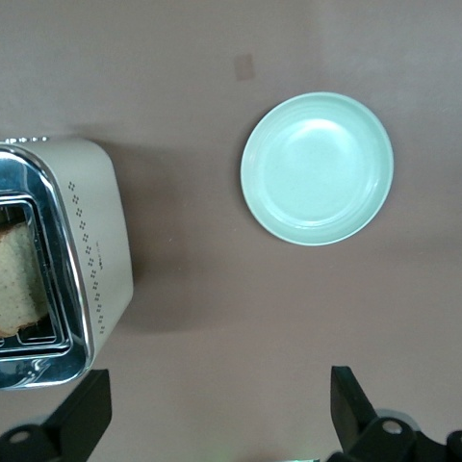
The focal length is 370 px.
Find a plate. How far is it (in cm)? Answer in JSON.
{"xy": [317, 161], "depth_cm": 49.8}
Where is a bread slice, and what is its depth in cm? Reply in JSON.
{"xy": [5, 295], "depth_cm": 33.8}
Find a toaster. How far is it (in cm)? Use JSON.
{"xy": [54, 185], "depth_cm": 33.2}
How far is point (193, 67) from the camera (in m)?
0.47
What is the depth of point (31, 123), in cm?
48.1
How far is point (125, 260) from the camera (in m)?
0.49
